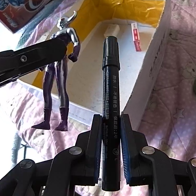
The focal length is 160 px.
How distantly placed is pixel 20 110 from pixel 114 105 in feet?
1.21

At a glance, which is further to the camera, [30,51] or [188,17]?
[188,17]

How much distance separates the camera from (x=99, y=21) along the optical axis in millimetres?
456

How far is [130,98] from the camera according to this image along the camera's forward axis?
0.19m

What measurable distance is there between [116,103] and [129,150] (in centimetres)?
4.8

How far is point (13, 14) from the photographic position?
606mm

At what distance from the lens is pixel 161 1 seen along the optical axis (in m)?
0.30

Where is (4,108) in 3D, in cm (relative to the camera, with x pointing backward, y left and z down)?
(-44.8, 29.6, 4.2)

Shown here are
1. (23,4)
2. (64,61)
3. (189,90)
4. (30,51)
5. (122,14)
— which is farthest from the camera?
(23,4)

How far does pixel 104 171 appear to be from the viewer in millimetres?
109

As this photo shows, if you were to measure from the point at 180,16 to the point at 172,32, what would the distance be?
76mm

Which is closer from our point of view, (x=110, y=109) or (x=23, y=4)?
(x=110, y=109)

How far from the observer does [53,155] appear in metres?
0.31

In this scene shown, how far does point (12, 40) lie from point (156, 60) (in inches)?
24.60

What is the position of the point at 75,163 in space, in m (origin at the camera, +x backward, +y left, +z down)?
(-0.078, 0.012, 0.034)

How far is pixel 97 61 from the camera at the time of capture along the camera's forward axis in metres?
0.40

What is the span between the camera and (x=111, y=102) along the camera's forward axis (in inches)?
4.89
